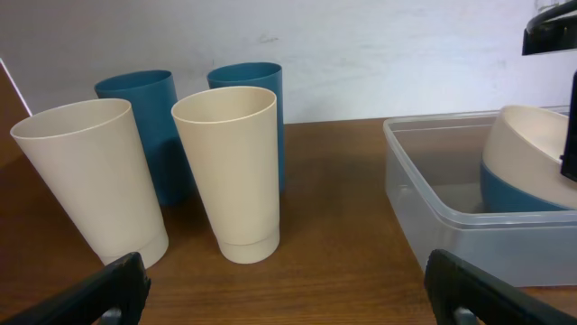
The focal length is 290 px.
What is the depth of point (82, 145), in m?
0.22
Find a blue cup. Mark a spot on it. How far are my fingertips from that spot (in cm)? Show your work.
Where the fingertips would meet: pixel (286, 266), depth ≈ 9.5 cm
Blue cup: pixel (145, 87), depth ≈ 32.4 cm
Forward = object depth − fingertip depth = 32.4 − 9.5 = 22.9 cm
Right of the fingertips ≈ -16.0 cm
Down from the fingertips ≈ -11.8 cm
Total distance = √(forward² + right² + down²) = √(22.9² + (-16.0)² + (-11.8)²) = 30.3 cm
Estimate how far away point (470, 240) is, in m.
0.22
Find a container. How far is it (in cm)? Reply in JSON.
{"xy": [519, 244], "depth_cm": 22.4}
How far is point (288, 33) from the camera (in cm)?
53.8
